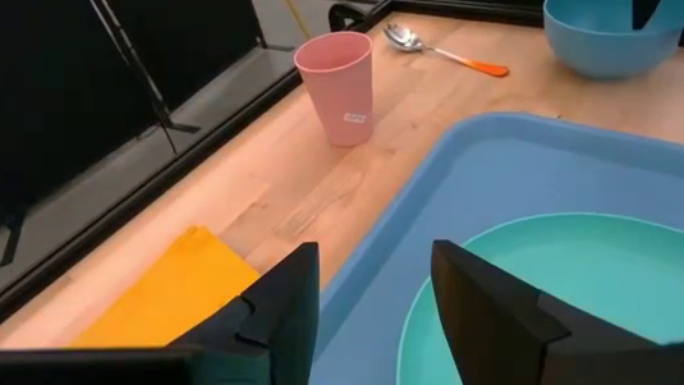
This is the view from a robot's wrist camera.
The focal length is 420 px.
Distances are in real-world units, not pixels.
Next, the distance between the point at (651, 37) and the point at (611, 44).
3 centimeters
the depth at the point at (611, 44)?
A: 12 centimeters
B: 6 centimeters
C: 42 centimeters
D: 22 centimeters
C
The point at (141, 138) closer than 400 centimeters to the lens?
A: No
B: Yes
B
